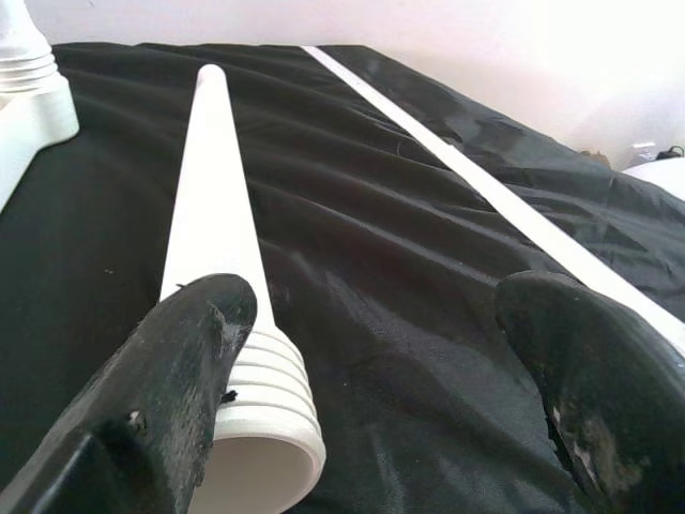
| camera depth of the spot at pixel column 569, row 456 | 0.073 meters |
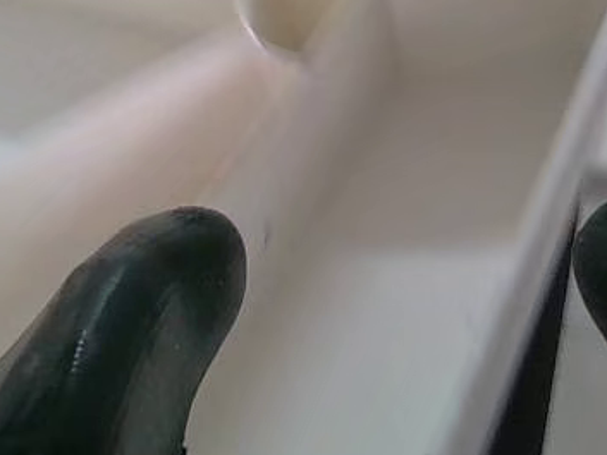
| camera depth of the spot at pixel column 78, row 318 | 0.067 meters |
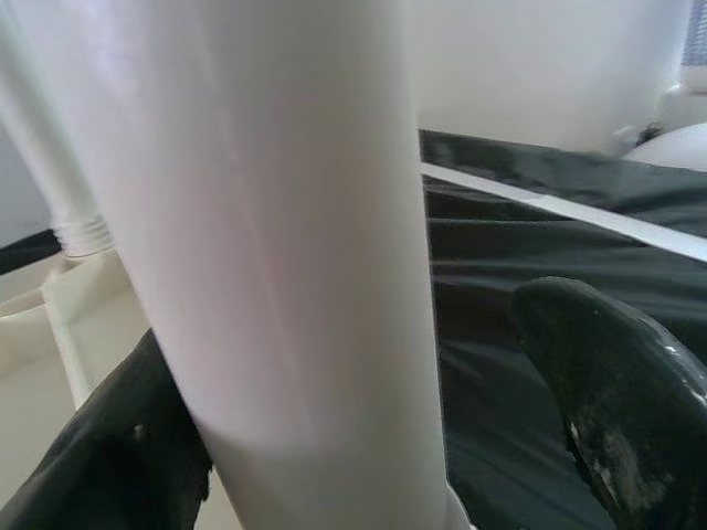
| camera depth of the spot at pixel column 315, row 476 | 0.063 meters |
